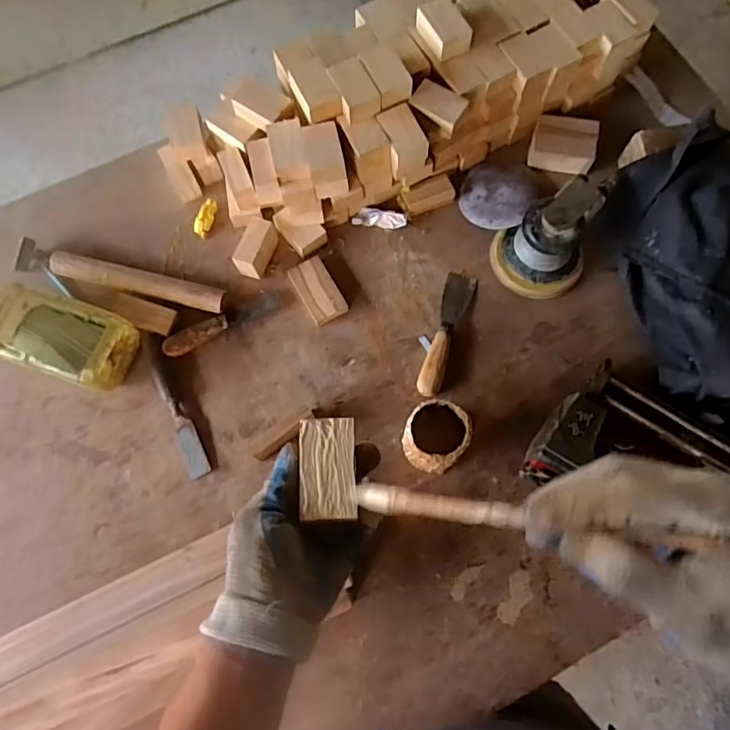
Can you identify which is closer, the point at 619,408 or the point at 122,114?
the point at 619,408

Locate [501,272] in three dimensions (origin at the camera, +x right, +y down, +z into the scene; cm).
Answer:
(17.2, -11.7, 67.5)

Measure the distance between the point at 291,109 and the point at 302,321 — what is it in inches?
9.95

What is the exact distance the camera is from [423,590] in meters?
0.586

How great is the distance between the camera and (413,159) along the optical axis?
25.06 inches

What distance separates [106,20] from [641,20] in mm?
1585

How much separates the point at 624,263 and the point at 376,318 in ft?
1.034

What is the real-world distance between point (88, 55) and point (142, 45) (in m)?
0.167

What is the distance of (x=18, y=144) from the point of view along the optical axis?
163.1 cm

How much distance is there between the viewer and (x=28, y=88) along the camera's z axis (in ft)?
5.412

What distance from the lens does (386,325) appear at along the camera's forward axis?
2.210 feet

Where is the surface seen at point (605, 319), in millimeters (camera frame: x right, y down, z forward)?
(297, -56, 660)

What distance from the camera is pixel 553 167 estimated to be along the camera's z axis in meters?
0.717

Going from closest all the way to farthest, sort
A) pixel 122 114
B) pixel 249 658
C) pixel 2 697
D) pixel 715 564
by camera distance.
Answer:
1. pixel 715 564
2. pixel 249 658
3. pixel 2 697
4. pixel 122 114

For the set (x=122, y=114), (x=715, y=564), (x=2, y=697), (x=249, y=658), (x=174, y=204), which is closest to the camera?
(x=715, y=564)

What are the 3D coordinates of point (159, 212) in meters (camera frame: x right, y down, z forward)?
(-0.276, -0.205, 0.716)

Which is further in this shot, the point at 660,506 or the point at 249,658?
the point at 249,658

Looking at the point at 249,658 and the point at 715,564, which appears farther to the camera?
the point at 249,658

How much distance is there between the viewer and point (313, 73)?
0.612m

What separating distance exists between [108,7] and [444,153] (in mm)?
1467

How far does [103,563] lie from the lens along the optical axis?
0.601m

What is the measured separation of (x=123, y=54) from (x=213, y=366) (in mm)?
1560

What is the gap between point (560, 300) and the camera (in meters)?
0.669
